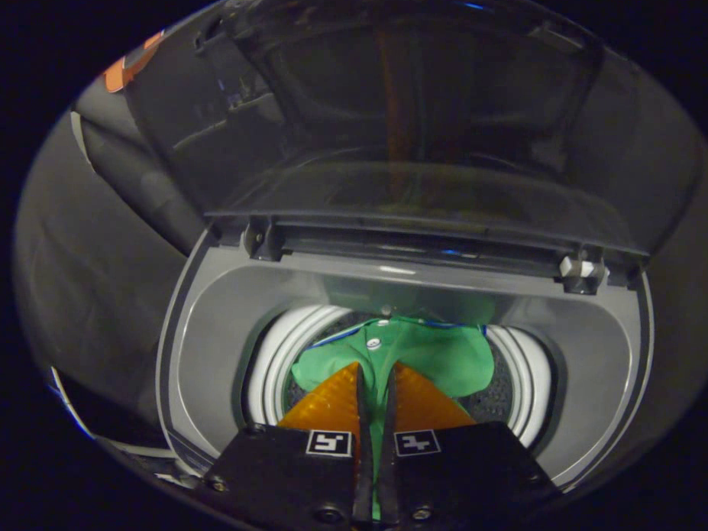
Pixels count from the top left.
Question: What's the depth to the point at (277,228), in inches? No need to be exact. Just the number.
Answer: 7

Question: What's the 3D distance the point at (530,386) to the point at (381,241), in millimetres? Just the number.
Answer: 172

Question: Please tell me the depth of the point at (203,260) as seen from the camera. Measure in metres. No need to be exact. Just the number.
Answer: 0.21

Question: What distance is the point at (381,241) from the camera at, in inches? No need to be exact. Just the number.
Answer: 6

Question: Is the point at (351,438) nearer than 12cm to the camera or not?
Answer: yep

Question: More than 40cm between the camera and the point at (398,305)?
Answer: nope

